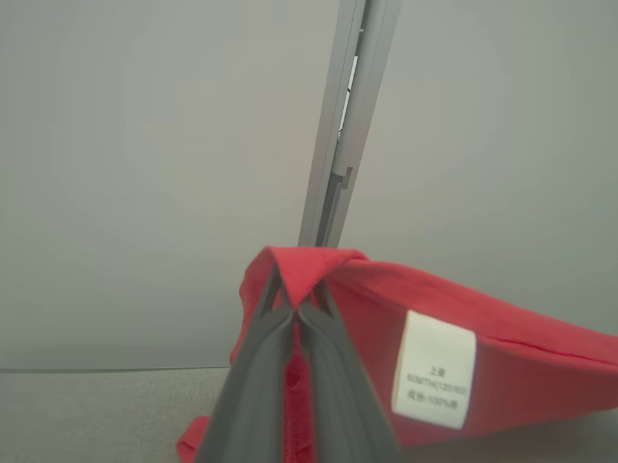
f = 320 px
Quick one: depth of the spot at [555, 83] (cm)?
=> 47.8 cm.
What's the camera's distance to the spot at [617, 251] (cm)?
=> 66.2 cm.
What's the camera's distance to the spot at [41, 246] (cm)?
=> 44.9 cm.
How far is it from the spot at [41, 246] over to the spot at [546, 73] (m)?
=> 0.791 m.
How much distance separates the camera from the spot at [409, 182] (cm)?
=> 51.7 cm.
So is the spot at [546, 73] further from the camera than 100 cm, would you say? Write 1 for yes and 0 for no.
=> 0
